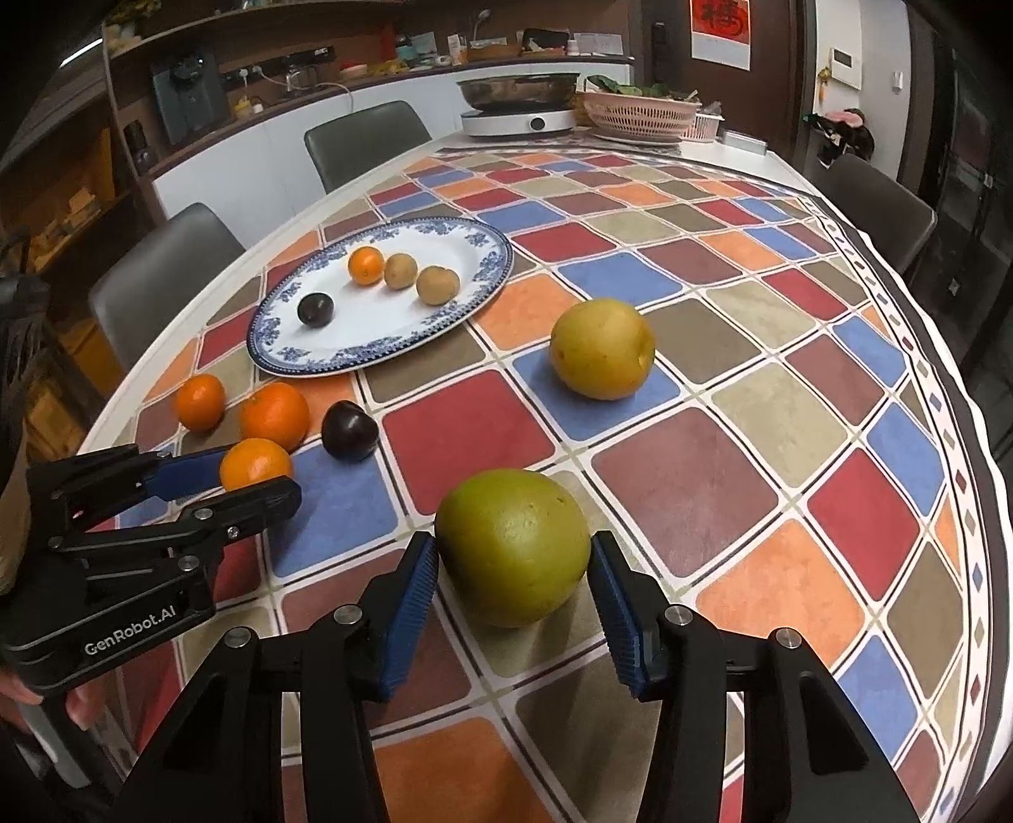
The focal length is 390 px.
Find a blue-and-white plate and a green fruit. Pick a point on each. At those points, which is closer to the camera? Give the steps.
Blue-and-white plate: pixel (378, 321), depth ≈ 24.9 cm
Green fruit: pixel (511, 532), depth ≈ 9.9 cm
Compare the depths: 9.9 < 24.9
Answer: green fruit
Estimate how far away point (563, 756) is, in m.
0.100
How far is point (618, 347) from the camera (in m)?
0.160
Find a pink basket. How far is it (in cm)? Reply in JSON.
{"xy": [627, 115], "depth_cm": 49.4}
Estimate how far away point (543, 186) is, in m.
0.400
